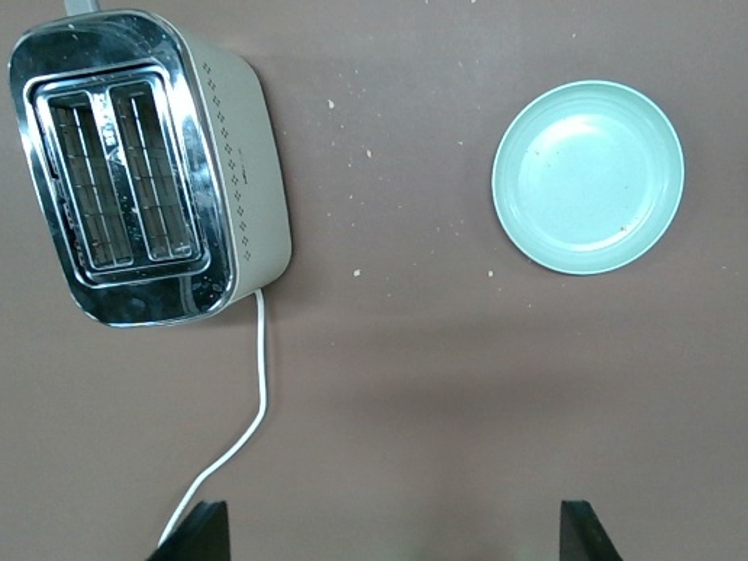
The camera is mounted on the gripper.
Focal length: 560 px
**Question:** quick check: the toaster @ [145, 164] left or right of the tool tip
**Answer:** Left

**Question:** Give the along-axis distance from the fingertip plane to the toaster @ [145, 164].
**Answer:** Approximately 310 mm

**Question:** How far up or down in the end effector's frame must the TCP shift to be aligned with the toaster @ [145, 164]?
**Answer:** Up by 148 mm

